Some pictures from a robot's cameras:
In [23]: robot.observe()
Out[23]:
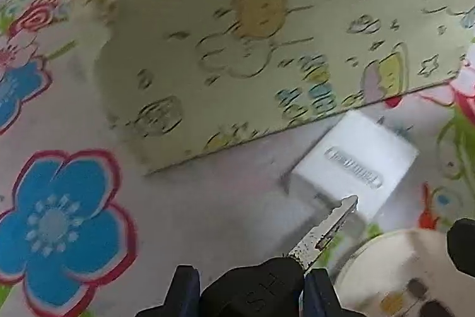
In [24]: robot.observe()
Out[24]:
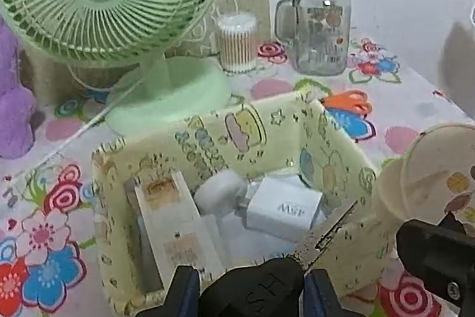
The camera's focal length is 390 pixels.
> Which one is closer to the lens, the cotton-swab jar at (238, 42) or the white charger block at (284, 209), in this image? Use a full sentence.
From the camera's viewpoint, the closer of the cotton-swab jar at (238, 42) and the white charger block at (284, 209) is the white charger block.
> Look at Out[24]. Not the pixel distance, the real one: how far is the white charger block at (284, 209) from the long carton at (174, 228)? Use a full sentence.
A straight line from the white charger block at (284, 209) to the long carton at (174, 228) would be 9.4 centimetres long.
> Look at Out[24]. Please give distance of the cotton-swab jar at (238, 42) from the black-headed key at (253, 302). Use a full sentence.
The segment joining the cotton-swab jar at (238, 42) and the black-headed key at (253, 302) has a length of 46.0 centimetres.
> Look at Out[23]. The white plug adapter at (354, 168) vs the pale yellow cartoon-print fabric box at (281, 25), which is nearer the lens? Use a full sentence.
Between the white plug adapter at (354, 168) and the pale yellow cartoon-print fabric box at (281, 25), the one closer to the camera is the pale yellow cartoon-print fabric box.
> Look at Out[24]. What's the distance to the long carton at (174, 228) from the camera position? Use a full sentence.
The camera sees the long carton at (174, 228) at a depth of 28.9 centimetres.
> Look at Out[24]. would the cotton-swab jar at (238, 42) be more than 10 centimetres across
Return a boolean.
false
